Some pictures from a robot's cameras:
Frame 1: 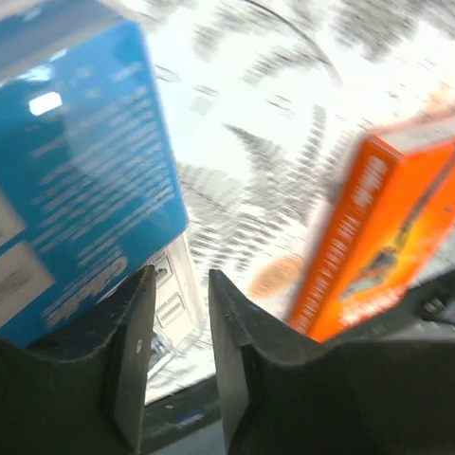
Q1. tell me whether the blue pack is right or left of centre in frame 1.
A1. Left.

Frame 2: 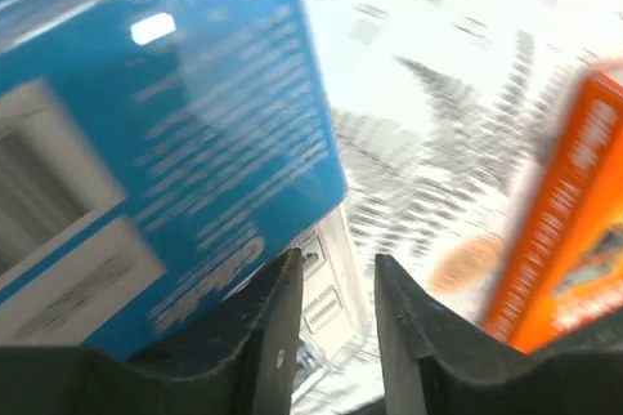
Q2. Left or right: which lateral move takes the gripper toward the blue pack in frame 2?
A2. Left.

